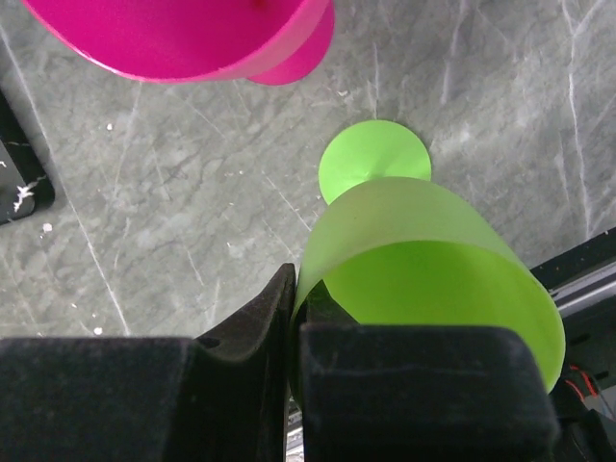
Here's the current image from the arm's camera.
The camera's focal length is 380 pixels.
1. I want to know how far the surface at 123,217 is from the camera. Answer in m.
0.280 metres
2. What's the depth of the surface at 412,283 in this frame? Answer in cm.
16.7 centimetres
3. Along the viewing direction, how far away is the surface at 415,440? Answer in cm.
2.9 centimetres
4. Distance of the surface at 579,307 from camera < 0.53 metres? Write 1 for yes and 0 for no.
1
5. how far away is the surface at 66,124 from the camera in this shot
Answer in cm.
26.0 centimetres
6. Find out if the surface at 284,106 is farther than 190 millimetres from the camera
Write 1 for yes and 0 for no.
1
